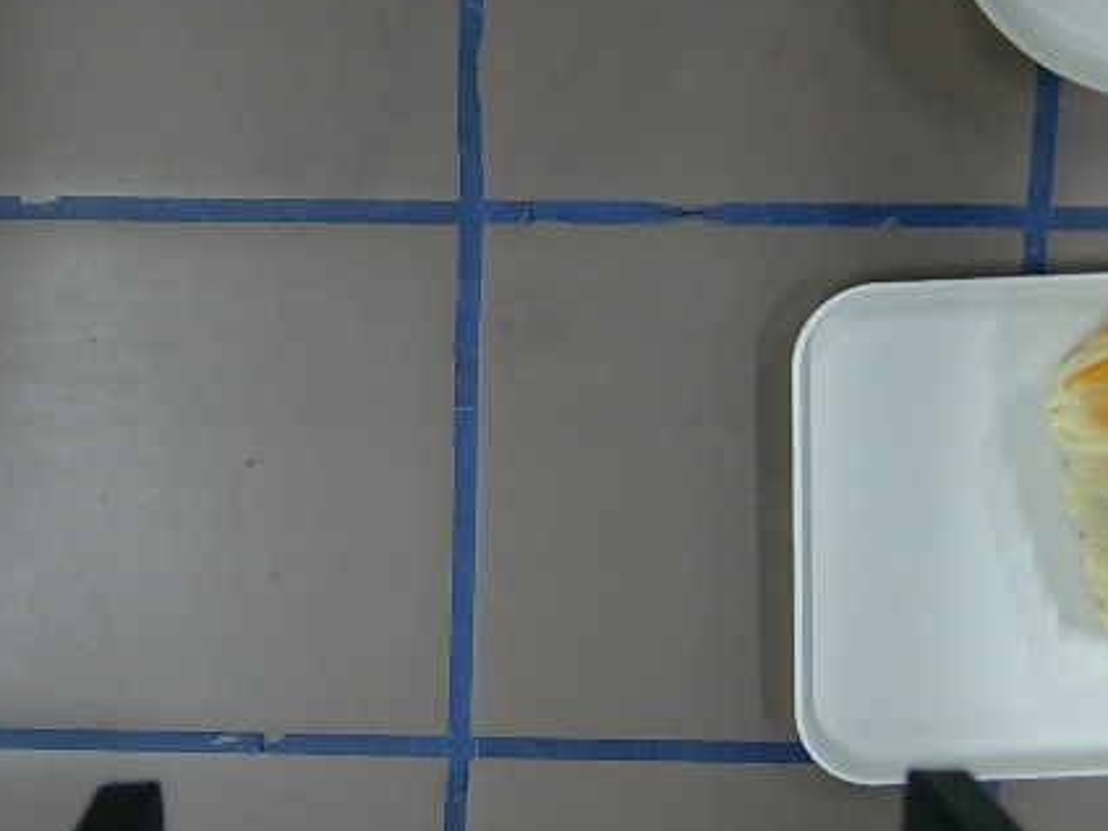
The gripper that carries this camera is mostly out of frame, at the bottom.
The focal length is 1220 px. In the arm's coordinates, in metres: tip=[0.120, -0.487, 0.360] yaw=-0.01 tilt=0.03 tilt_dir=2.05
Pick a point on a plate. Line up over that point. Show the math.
Plate: pixel (949, 644)
Going straight down, the gripper lands at: (481, 428)
Offset right in the picture ≈ 0.204 m
Offset up in the picture ≈ -0.101 m
Picture right, in the arm's axes = (cos(yaw), sin(yaw)) = (cos(-0.01), sin(-0.01)) = (1.000, -0.010)
Picture up, in the arm's axes = (-sin(yaw), cos(yaw)) = (0.010, 1.000)
Move = offset right × picture right + offset up × picture up = 0.204 × (1.000, -0.010) + (-0.101) × (0.010, 1.000) = (0.203, -0.103) m
New position = tip + move = (0.120, -0.487) + (0.203, -0.103) = (0.323, -0.590) m
Length of the move = √(0.203² + (-0.103)²) = 0.228 m
Lined up before moving (within 0.02 m)? 0.228 ≥ 0.02, so no
